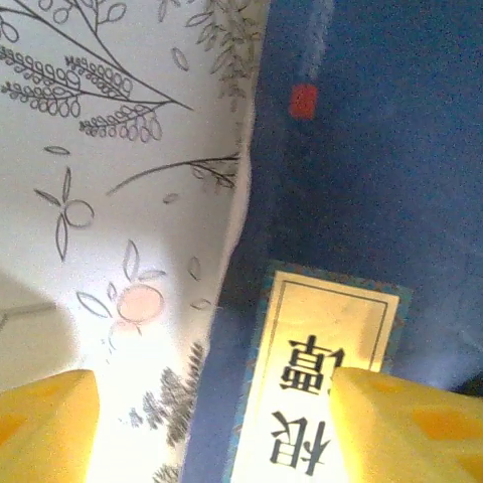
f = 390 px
Input: Splitting the image down the middle, would the right piece hold less or more of the book seen at <323, 321> than the left piece?
Options: more | less
Output: more
Input: Cropping away the half of the image with the part of the fabric seen at <66, 136>, which half would be kept, right or left?
Options: left | right
Output: right
